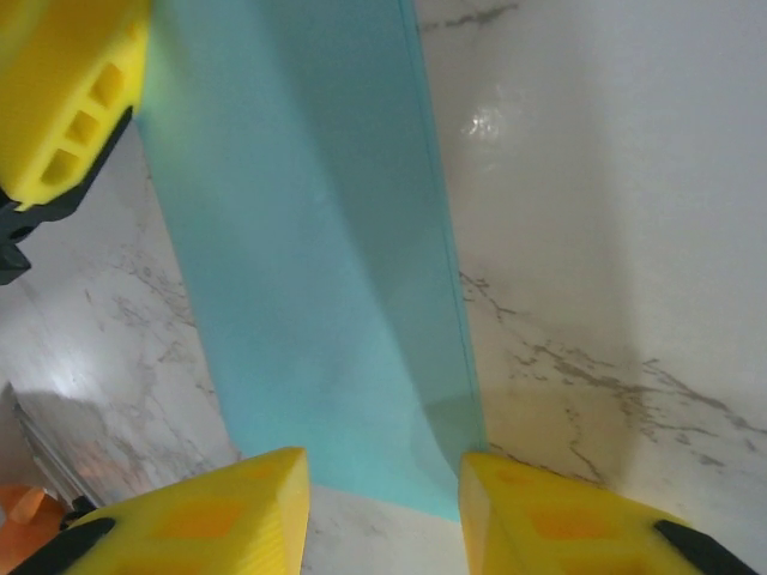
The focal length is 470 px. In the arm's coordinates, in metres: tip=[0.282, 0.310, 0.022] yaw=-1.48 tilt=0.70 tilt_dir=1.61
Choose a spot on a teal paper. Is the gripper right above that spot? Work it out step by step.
Teal paper: pixel (289, 126)
Spot straight below the gripper: (418, 445)
Error right in the image ≈ -0.031 m
Error up in the image ≈ 0.064 m
Image right, in the arm's axes = (cos(yaw), sin(yaw)) = (cos(-1.48), sin(-1.48)) = (0.091, -0.996)
Image up, in the arm's axes = (-sin(yaw), cos(yaw)) = (0.996, 0.091)
Move = error right × image right + error up × image up = -0.031 × (0.091, -0.996) + 0.064 × (0.996, 0.091) = (0.061, 0.037) m
Goal = tip + move = (0.282, 0.310) + (0.061, 0.037) = (0.343, 0.347) m
Length of the move = √(0.061² + 0.037²) = 0.071 m
Lined up (within 0.02 m)? 0.071 ≥ 0.02, so no
